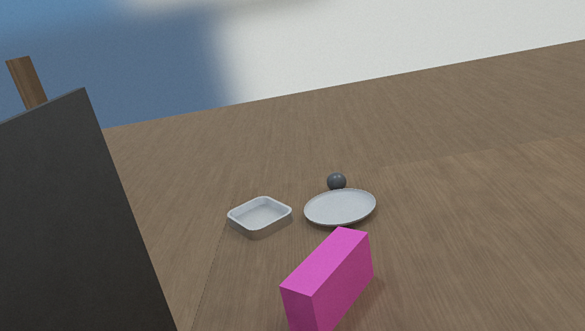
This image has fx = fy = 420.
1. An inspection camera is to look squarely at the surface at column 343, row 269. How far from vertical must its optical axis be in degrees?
90
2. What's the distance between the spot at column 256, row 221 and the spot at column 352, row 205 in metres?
0.19
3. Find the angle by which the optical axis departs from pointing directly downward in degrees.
68
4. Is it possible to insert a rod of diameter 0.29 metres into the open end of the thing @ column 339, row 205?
No
